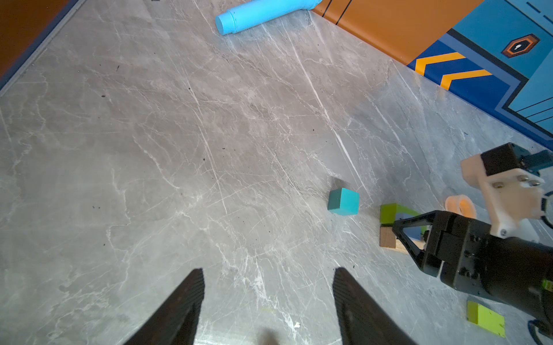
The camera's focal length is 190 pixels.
[request] Compared with pixel (234, 58), is pixel (141, 328) farther from the camera?
[reply] No.
[request] Between pixel (142, 203) and pixel (381, 273), which is at greater depth?
[reply] Pixel (381, 273).
[request] Please report the distance between the lens and pixel (375, 240).
[reply] 31 cm.
[request] Which has the lower depth value, pixel (422, 333) or pixel (206, 261)?
[reply] Pixel (206, 261).
[request] Give an estimate of the distance between pixel (141, 328) and pixel (375, 240).
[reply] 33 cm.
[request] Quick check: how far is pixel (142, 203) from pixel (422, 333)?
[reply] 43 cm.
